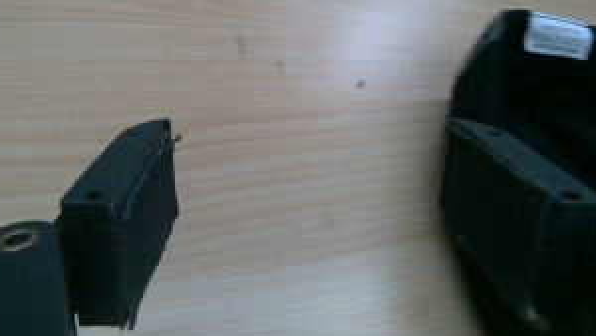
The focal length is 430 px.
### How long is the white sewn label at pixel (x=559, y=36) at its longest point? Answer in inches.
roughly 1.3in

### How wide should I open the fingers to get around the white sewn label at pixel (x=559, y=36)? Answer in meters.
roughly 0.018m

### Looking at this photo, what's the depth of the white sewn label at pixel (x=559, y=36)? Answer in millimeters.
roughly 221mm

